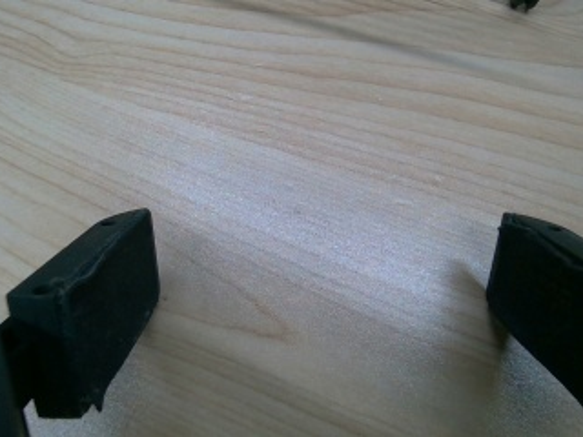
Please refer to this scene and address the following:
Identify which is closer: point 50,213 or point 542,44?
point 50,213

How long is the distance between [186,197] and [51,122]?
54mm

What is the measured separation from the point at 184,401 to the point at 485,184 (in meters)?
0.10

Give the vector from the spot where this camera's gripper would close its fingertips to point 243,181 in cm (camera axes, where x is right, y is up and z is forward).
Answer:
(-2.2, 1.7, 0.3)

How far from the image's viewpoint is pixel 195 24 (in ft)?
0.47

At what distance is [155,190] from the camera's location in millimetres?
114

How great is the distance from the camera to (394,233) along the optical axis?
108 millimetres

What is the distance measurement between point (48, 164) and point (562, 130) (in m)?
0.16

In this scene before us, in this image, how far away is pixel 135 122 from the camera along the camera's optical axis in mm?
124

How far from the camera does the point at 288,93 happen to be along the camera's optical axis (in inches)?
5.10

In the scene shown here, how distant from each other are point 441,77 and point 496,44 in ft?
0.09

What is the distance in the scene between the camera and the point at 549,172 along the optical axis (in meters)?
0.12

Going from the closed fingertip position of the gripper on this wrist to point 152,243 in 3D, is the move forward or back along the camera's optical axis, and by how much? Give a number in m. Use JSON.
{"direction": "back", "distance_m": 0.024}

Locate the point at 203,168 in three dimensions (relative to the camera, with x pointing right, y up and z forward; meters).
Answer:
(-0.026, 0.015, 0.117)

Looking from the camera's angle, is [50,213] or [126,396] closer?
[126,396]

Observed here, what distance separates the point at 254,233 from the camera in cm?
10.8

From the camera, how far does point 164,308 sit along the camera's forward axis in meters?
0.10

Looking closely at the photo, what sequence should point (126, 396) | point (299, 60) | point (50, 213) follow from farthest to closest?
point (299, 60), point (50, 213), point (126, 396)

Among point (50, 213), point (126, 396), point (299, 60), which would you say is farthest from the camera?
point (299, 60)

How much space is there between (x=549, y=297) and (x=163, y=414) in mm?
83

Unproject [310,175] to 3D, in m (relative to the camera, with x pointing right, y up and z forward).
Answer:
(0.006, 0.013, 0.116)

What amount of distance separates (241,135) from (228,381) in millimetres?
70

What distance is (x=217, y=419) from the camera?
3.45 inches

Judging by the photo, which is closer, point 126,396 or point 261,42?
point 126,396

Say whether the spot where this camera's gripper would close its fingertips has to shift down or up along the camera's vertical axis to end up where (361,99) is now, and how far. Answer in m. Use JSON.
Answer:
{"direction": "up", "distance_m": 0.045}

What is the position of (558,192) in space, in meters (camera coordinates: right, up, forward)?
(0.077, 0.008, 0.114)

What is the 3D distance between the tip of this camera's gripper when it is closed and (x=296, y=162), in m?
0.03
